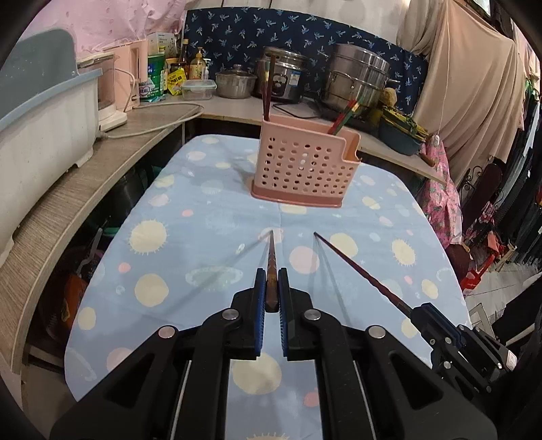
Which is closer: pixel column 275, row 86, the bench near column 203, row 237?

The bench near column 203, row 237 is the nearer one.

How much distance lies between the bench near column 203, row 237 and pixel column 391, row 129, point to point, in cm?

Straight line: 83.1 cm.

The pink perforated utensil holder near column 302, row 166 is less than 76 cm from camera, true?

Yes.

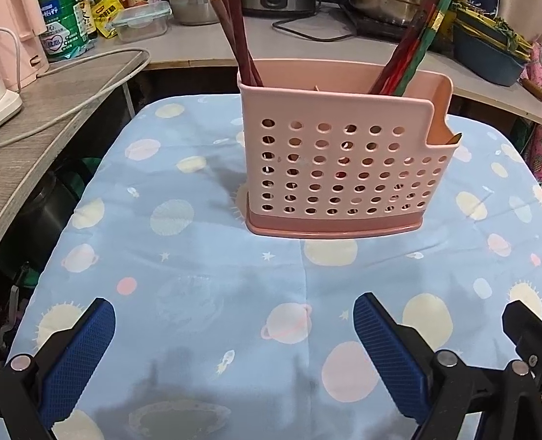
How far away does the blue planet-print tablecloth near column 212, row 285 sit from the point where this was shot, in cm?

Depth: 24.8 cm.

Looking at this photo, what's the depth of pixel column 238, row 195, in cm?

Looks like 31.4 cm.

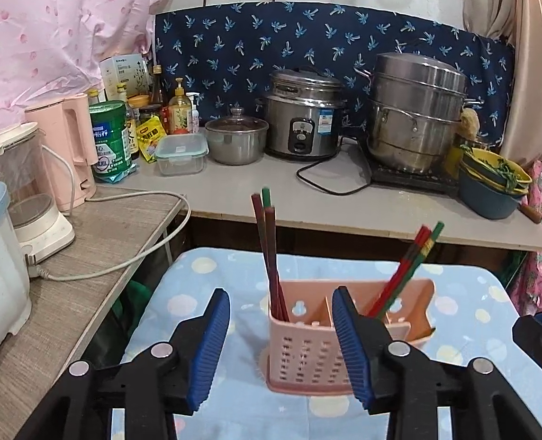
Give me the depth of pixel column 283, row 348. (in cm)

I'd estimate 27.3 cm.

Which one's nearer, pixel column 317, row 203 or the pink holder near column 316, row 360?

That's the pink holder near column 316, row 360.

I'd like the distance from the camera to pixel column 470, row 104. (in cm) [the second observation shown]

Roughly 59.9 cm from the viewpoint.

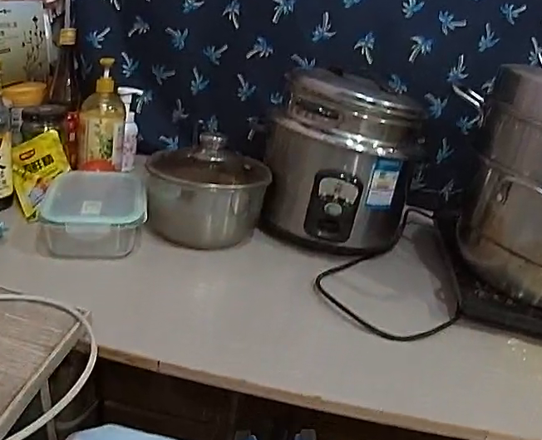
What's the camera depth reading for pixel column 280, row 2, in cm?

Approximately 92.1 cm.

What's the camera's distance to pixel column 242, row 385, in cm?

49.7 cm.

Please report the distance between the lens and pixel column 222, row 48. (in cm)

Around 98.7 cm.

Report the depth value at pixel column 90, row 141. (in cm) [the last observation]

Its depth is about 85.4 cm.

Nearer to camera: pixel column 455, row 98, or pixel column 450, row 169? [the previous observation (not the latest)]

Pixel column 455, row 98 is in front.

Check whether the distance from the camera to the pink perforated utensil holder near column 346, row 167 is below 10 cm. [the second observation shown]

No.

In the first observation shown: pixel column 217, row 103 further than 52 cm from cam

Yes.

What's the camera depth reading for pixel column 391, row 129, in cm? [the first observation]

I'd say 71.1 cm.

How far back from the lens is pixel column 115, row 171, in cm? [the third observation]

Around 69.7 cm.

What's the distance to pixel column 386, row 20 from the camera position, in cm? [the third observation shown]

I'd say 79.8 cm.

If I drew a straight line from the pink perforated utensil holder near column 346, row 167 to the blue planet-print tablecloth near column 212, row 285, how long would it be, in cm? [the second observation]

Roughly 14.5 cm.

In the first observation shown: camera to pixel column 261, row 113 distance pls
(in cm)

It's roughly 67.7 cm from the lens.

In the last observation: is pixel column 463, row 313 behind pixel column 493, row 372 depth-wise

Yes.

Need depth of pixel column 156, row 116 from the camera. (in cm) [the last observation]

About 108.3 cm.

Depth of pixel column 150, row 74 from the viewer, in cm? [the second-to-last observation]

102.7 cm or so.

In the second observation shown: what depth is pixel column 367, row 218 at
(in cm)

That's 26.8 cm.

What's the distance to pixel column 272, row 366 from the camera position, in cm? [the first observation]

I'd say 18.9 cm.

